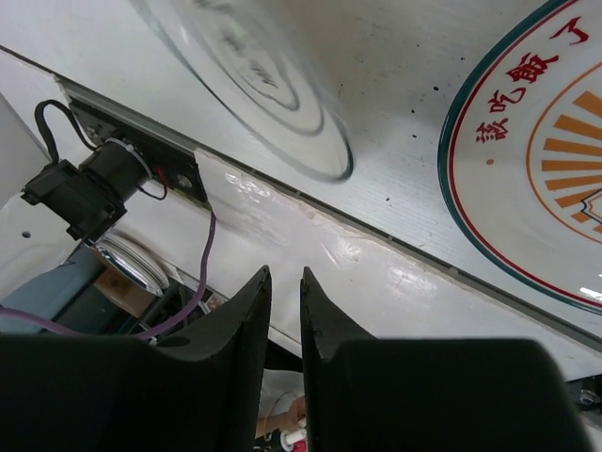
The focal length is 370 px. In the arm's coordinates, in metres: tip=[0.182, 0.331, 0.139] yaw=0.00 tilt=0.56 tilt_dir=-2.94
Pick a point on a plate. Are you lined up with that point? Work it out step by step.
Plate: at (521, 141)
Spot straight below the gripper: (408, 100)
Error right in the picture ~ 0.064 m
Error up in the picture ~ 0.001 m
Picture right, in the arm's axes = (cos(yaw), sin(yaw)) = (cos(0.00), sin(0.00)) = (1.000, 0.000)
Picture up, in the arm's axes = (-sin(yaw), cos(yaw)) = (0.000, 1.000)
Move = error right * picture right + error up * picture up = 0.064 * (1.000, 0.000) + 0.001 * (0.000, 1.000) = (0.064, 0.001) m
New position = tip + move = (0.182, 0.331) + (0.064, 0.001) = (0.246, 0.332) m
Distance to move = sqrt(0.064**2 + 0.001**2) = 0.064 m
Lined up (within 0.02 m)? 0.064 >= 0.02, so no
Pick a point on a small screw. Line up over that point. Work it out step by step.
Small screw: at (184, 183)
Spot straight below the gripper: (408, 100)
Error right in the picture ~ -0.227 m
Error up in the picture ~ -0.201 m
Picture right, in the arm's axes = (cos(yaw), sin(yaw)) = (cos(0.00), sin(0.00)) = (1.000, 0.000)
Picture up, in the arm's axes = (-sin(yaw), cos(yaw)) = (0.000, 1.000)
Move = error right * picture right + error up * picture up = -0.227 * (1.000, 0.000) + (-0.201) * (0.000, 1.000) = (-0.227, -0.201) m
New position = tip + move = (0.182, 0.331) + (-0.227, -0.201) = (-0.045, 0.130) m
Distance to move = sqrt((-0.227)**2 + (-0.201)**2) = 0.303 m
Lined up before moving (within 0.02 m)? 0.303 >= 0.02, so no
